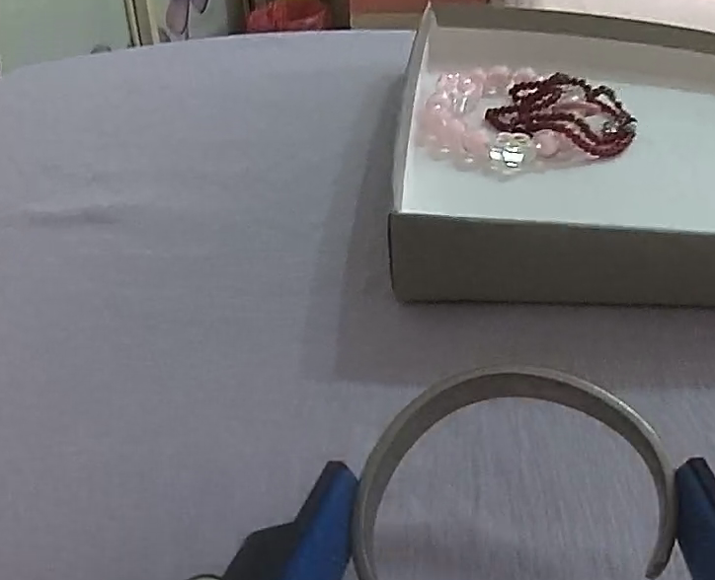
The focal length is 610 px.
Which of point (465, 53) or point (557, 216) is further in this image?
point (465, 53)

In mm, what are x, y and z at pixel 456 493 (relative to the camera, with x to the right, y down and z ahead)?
(24, 52, 147)

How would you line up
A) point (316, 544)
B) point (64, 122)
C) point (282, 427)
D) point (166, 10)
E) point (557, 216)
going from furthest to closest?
point (166, 10)
point (64, 122)
point (557, 216)
point (282, 427)
point (316, 544)

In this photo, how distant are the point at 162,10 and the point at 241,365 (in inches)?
60.59

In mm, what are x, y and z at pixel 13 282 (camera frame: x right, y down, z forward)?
(-149, -5, 229)

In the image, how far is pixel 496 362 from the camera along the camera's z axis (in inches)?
6.92

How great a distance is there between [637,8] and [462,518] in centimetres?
149.8

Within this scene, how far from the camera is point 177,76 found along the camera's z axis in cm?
35.5

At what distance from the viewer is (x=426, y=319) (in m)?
0.191

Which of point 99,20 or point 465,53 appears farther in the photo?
point 99,20

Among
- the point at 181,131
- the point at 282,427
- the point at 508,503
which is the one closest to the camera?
the point at 508,503

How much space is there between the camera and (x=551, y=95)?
0.269 m

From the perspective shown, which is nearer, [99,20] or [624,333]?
[624,333]

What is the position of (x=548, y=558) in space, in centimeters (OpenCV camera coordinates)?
(4.3, 6.5, 13.1)

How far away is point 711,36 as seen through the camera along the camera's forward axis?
0.296m

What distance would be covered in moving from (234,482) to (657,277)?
0.140 meters

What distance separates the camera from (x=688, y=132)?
26.8 cm

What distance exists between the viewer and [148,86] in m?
0.350

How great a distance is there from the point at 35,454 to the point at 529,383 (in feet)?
0.496

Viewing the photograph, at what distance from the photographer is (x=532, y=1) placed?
1307 mm

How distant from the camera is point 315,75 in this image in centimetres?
33.3

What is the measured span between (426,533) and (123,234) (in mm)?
174

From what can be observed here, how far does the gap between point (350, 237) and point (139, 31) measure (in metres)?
1.404
